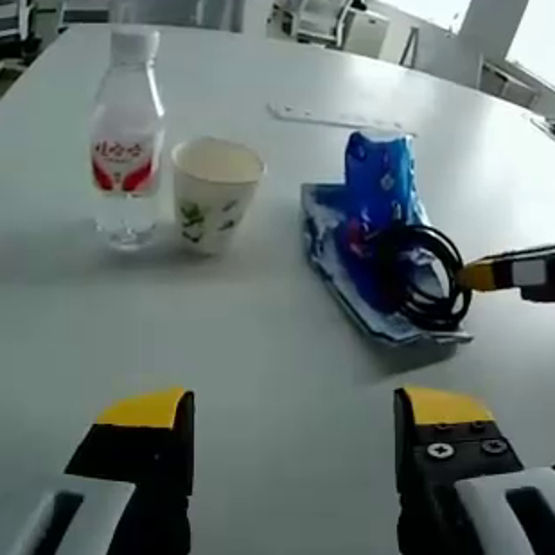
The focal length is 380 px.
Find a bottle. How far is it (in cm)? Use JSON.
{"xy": [126, 108], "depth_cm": 21.8}
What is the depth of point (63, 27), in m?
1.931
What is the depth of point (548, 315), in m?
0.368
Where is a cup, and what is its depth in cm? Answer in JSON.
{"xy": [209, 198], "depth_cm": 27.1}
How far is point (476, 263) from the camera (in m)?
0.313
